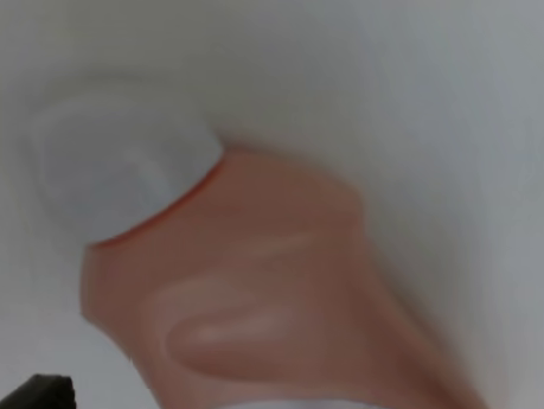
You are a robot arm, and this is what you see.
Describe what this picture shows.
A close-up, slightly blurry view shows a smooth pinkish-brown object with a rounded, translucent whitish part at one end. It is seen against a plain pale background. A small black shape pokes in at the bottom left corner.
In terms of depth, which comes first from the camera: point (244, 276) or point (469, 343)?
point (244, 276)
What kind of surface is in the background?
It is a plain, pale grey or white surface.
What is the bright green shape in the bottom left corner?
The shape in that corner is black, not green, and it's not clear what it is.
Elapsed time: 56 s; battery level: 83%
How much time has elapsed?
56 seconds
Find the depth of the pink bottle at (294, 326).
12.2 cm
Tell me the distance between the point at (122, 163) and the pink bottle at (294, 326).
4.0 cm
